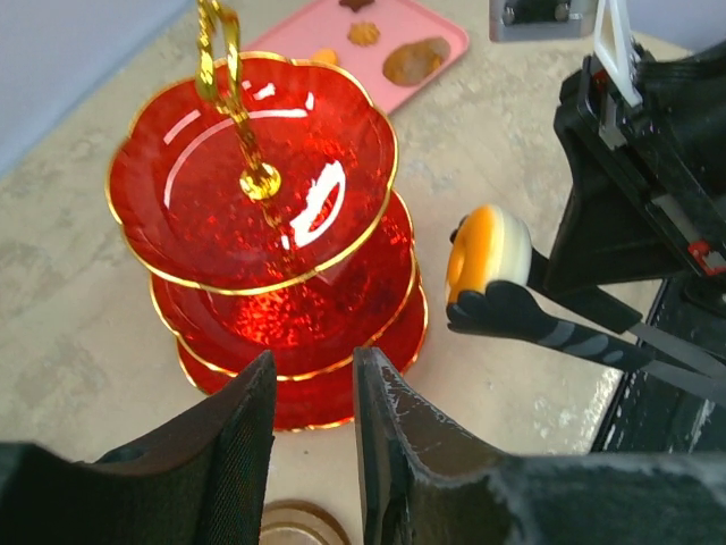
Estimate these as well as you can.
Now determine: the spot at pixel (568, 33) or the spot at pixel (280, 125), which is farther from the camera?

The spot at pixel (280, 125)

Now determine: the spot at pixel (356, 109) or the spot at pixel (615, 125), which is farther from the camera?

The spot at pixel (356, 109)

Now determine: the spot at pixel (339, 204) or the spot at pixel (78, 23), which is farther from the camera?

The spot at pixel (78, 23)

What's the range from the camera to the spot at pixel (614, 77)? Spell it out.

One hundred ninety-four millimetres

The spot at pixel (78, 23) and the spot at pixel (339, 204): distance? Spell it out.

Five hundred sixty-seven millimetres

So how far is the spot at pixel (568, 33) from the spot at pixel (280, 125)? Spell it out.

One hundred fifty-seven millimetres

